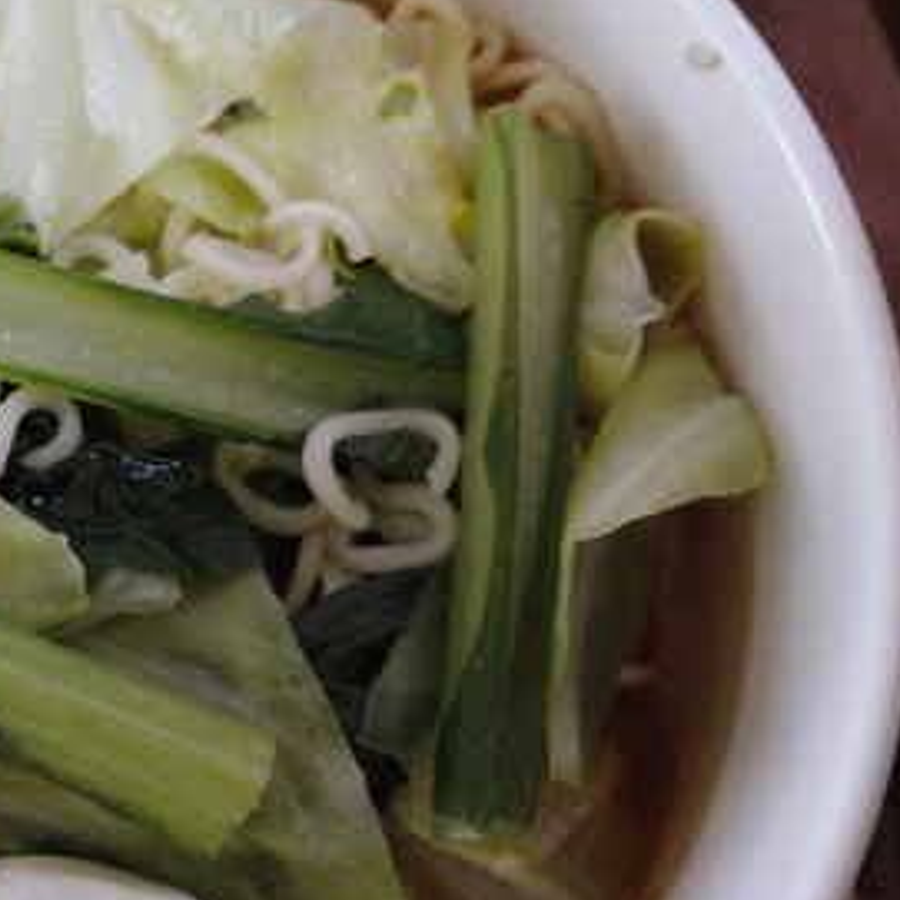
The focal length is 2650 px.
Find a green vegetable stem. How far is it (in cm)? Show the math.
Location: (513, 466)
Endpoints: (486, 825), (533, 127)
Size in pixels = sqrt((533 - 486)**2 + (825 - 127)**2) = 700 px
True size ~ 5.7 cm
Depth = focal length * true size / size in pixels = 2650 * 5.7 / 700 = 21.6 cm
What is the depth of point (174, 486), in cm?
21.8
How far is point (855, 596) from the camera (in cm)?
20.3
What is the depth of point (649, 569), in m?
0.232
